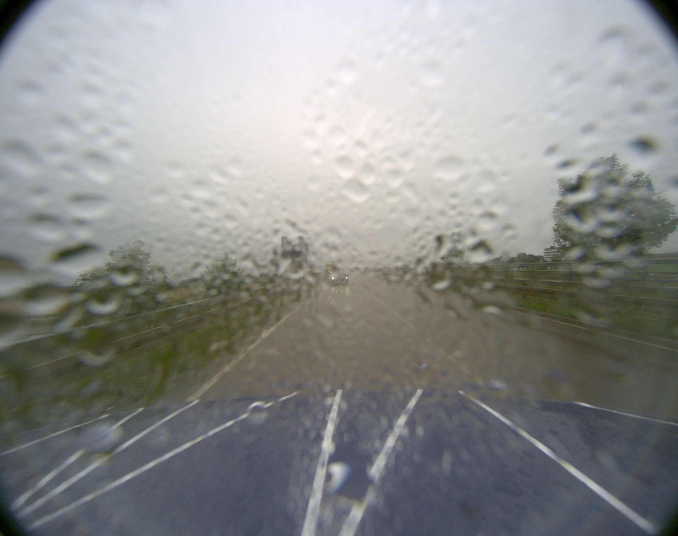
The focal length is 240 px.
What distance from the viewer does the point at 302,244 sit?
26.5m

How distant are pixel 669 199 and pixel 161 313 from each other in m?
23.1

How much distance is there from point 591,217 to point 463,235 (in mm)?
20750

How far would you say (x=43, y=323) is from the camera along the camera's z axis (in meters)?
52.7

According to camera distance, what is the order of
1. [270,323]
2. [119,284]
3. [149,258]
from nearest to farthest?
[270,323], [119,284], [149,258]

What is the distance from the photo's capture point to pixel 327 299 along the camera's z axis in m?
13.1

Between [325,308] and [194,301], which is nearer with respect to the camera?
[325,308]

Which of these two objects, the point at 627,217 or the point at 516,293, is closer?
the point at 516,293

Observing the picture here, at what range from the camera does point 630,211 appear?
1131 centimetres

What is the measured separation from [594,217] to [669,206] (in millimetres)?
2858

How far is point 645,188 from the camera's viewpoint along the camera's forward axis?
11320mm

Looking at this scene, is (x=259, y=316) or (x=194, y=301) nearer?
(x=259, y=316)

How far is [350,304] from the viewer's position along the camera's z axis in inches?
435

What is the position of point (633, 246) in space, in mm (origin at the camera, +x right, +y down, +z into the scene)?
(13877, -1138, 11252)

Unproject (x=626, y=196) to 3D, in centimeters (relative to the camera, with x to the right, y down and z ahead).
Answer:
(1307, -339, 1086)

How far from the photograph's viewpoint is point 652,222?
10914 mm

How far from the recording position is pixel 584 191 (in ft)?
39.3

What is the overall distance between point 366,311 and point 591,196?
513 inches

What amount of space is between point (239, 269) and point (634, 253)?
2887 cm

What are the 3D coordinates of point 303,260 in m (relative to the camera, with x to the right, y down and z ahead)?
(-4.11, -1.12, 26.61)

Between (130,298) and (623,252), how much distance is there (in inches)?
910

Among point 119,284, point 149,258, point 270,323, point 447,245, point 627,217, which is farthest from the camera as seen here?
point 447,245

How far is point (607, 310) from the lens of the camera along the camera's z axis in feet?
18.7
